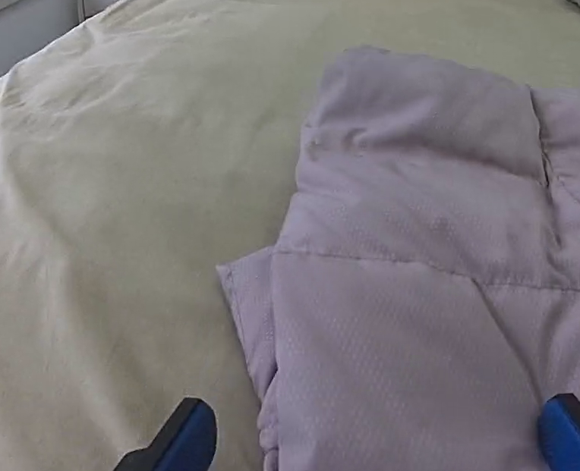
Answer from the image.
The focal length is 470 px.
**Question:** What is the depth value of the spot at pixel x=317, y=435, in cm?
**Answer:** 10.1 cm, roughly.

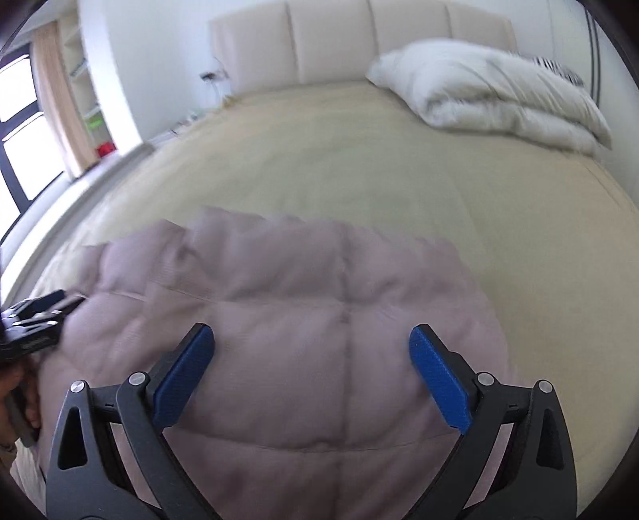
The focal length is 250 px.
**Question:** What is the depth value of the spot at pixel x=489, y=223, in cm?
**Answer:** 26.2 cm, roughly.

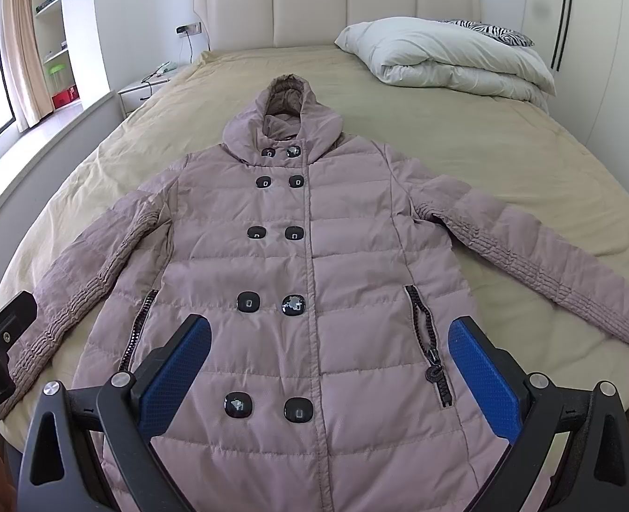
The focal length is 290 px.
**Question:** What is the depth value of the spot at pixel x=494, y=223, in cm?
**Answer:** 41.7 cm, roughly.

